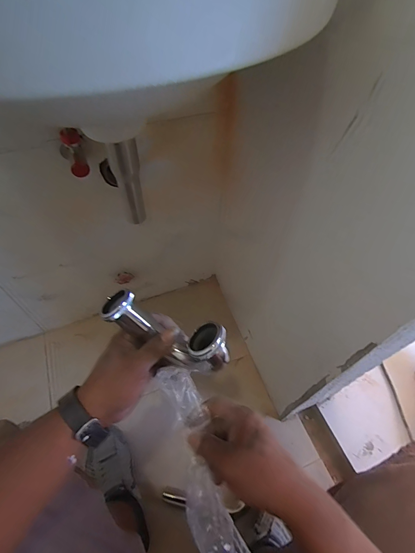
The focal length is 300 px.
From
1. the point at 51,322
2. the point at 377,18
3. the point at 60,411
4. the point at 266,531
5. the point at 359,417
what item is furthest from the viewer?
the point at 51,322

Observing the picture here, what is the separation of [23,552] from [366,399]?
772 mm

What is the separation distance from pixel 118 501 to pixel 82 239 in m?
0.567

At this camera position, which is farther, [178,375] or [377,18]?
[377,18]

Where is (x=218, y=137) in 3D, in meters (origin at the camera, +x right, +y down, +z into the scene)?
(0.022, -0.288, 0.618)

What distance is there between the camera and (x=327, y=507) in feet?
0.856

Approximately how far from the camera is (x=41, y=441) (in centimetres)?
29.8

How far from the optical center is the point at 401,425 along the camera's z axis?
740 mm

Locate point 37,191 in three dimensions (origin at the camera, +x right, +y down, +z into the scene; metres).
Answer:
(-0.328, -0.164, 0.576)

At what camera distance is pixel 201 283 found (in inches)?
40.10

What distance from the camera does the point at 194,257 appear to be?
3.120 feet

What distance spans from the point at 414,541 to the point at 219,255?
76.6 centimetres

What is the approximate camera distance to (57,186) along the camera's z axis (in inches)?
23.64

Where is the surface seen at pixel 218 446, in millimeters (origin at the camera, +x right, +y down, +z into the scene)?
(12, 185, 325)

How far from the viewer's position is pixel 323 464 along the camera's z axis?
71.3 cm

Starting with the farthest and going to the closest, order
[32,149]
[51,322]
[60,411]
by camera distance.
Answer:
1. [51,322]
2. [32,149]
3. [60,411]

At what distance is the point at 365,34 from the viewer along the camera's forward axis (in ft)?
1.456

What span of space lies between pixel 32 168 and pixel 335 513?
0.639 m

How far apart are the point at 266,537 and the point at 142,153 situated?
0.798m

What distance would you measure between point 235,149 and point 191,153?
14.2 centimetres

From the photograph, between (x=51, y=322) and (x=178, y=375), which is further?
(x=51, y=322)

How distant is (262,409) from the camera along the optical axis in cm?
81.2

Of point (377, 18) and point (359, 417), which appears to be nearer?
point (377, 18)
